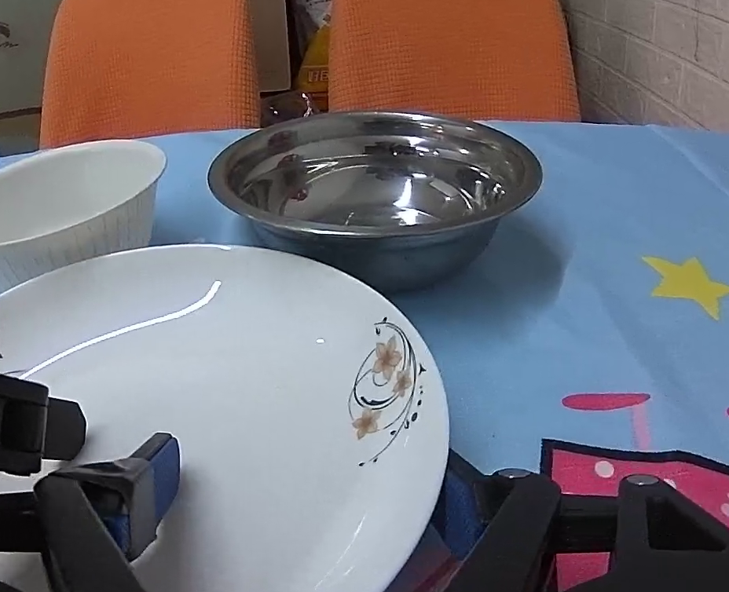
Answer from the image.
Input: Is the camera more than 10 in away from the spot at x=397, y=487?
Output: Nope.
Input: Q: distance between the spot at x=697, y=37 and the spot at x=171, y=33? A rough figure will do. Reply in plain English.
Output: distance from the spot at x=697, y=37 to the spot at x=171, y=33 is roughly 29 in
Input: Which is farther from the spot the photo was taken from, the spot at x=171, y=33 or the spot at x=608, y=34? Reply in plain English.
Output: Looking at the spot at x=171, y=33 and the spot at x=608, y=34, the one further back is the spot at x=608, y=34.
Input: For the spot at x=713, y=273 and the spot at x=221, y=417, whose distance to the camera is larger? Reply in plain English.
Output: Checking the spot at x=713, y=273 against the spot at x=221, y=417, the farther from the camera turns out to be the spot at x=713, y=273.
Input: Where along the depth axis is the spot at x=697, y=37, counting from the camera? A rough figure will do. Reply in plain English.
Output: The distance from the camera to the spot at x=697, y=37 is 25 in.
Input: Taking 2 in as the threshold, is the spot at x=658, y=536 beyond it from the camera?
Output: Yep.
